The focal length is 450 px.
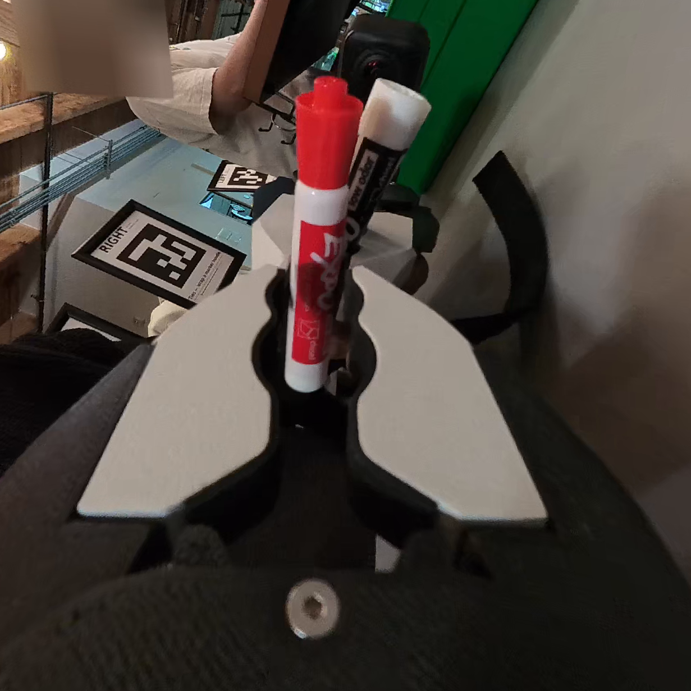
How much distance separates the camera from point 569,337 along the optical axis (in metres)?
0.167

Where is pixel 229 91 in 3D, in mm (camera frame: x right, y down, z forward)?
(-254, -550, 897)

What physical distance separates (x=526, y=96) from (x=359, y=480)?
0.974 ft

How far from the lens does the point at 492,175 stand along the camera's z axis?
227 millimetres

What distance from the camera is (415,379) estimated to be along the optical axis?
9.0cm

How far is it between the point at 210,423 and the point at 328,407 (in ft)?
0.982

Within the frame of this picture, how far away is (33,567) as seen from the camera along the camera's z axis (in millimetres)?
58

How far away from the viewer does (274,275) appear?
11.7 cm

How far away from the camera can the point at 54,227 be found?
4179 mm

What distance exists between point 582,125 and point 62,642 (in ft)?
0.815

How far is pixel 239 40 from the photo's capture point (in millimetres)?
850

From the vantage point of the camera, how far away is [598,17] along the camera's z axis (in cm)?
22.8

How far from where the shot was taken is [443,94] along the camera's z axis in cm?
36.8

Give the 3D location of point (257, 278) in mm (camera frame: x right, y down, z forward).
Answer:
(-24, -19, 116)

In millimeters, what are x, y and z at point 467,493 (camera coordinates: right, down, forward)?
(18, 21, 72)
